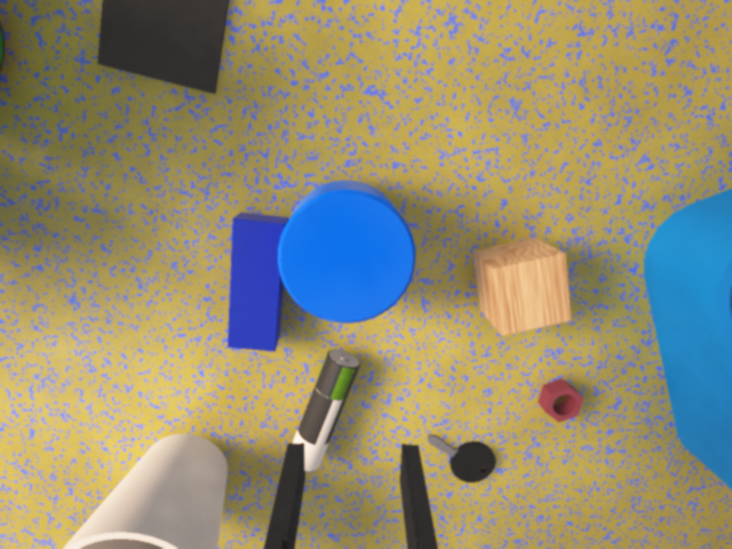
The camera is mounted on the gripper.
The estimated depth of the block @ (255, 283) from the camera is 0.214m.
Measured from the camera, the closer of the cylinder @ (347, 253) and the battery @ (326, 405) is the cylinder.
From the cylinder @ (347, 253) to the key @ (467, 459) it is 0.156m.
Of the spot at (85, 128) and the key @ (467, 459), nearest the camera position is the spot at (85, 128).
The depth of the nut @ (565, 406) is 0.260m.
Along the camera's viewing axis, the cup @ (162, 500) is 0.202m out.
